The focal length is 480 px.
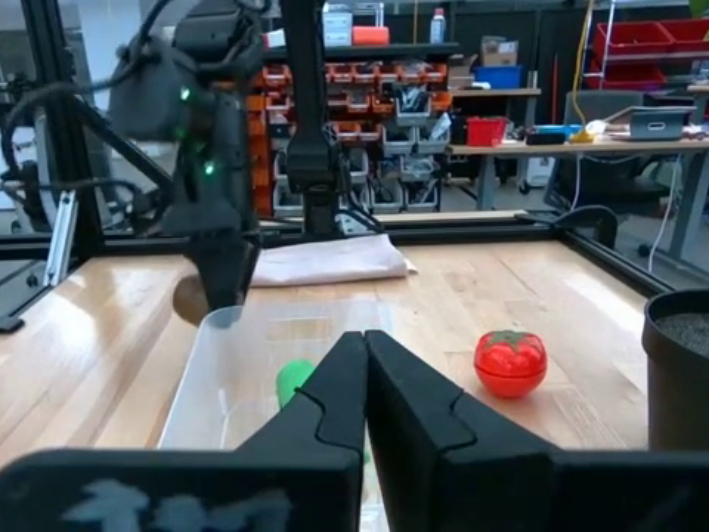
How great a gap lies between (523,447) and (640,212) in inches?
115.98

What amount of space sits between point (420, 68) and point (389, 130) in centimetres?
27.0

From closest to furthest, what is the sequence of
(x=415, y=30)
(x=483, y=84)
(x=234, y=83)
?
1. (x=234, y=83)
2. (x=415, y=30)
3. (x=483, y=84)

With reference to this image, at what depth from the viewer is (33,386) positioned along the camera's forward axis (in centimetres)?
39.0

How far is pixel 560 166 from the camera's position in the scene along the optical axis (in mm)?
2589

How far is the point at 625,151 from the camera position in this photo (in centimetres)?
212.6

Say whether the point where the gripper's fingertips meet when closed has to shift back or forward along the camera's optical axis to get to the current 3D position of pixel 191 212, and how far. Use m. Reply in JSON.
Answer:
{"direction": "forward", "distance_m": 0.241}

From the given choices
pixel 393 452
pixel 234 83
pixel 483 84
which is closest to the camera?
pixel 393 452

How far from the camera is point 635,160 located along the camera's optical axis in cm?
252.9

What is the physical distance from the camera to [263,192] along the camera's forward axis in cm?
236.9

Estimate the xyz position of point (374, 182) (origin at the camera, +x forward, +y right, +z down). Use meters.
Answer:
(2.161, 0.083, -0.373)

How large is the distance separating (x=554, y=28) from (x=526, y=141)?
1984 mm

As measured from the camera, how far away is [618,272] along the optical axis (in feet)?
1.981

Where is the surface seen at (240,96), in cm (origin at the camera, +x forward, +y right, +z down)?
(41.3, -10.1, -14.8)

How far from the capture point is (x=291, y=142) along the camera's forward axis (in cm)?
66.7

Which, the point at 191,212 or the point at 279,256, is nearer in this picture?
the point at 191,212

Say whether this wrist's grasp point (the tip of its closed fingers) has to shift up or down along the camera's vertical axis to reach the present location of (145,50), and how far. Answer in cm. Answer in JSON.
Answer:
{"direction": "up", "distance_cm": 17.6}

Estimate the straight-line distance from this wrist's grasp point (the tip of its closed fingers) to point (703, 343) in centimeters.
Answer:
28.5

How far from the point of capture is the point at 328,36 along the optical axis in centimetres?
196.2

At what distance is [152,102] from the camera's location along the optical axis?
0.336 m

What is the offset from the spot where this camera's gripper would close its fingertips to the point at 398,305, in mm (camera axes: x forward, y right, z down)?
(428, 45, 24)

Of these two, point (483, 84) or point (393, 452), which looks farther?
point (483, 84)

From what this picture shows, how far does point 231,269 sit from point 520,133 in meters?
2.083

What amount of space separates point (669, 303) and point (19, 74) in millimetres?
4298

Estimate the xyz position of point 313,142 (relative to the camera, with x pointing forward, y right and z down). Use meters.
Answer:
(0.663, -0.058, -0.171)

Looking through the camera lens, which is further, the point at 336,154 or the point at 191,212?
the point at 336,154

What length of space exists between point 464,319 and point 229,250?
0.844 ft
